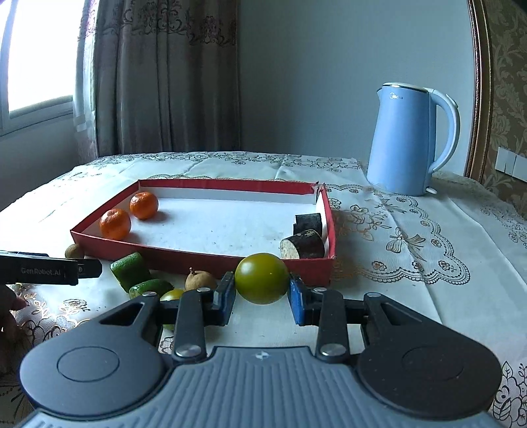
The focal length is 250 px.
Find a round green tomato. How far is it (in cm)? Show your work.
Position in the image: (262, 278)
Edge pixels: (235, 278), (289, 278)
Size in the image = 289 - 235 = 54 px
Physical size ~ 2.9 cm
Distance from the camera = focal length * physical size / size in the image = 250 * 2.9 / 54 = 13.4 cm
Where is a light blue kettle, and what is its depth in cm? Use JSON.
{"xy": [408, 142], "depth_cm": 41.1}
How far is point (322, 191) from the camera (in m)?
0.358
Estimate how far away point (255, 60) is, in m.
1.175
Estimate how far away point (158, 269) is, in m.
0.235
